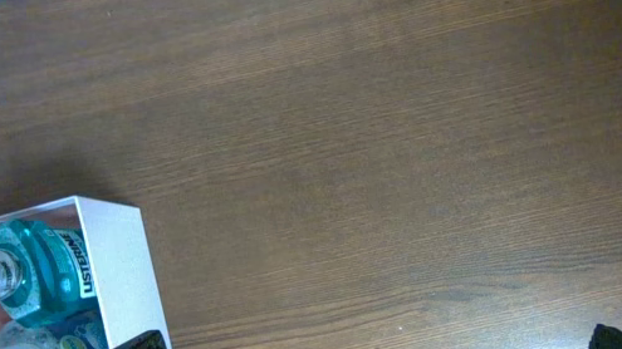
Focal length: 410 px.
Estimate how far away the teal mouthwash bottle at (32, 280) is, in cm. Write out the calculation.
True size ≈ 7.3 cm
Endpoints: (32, 222), (32, 327)
Size in the image = 327 - 222 = 105 px
Distance from the camera = focal length · true size / size in the image = 410 · 7.3 / 105 = 28.5 cm
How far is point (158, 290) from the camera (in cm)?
40.0
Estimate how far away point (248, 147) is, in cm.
41.8
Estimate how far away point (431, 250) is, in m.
0.406
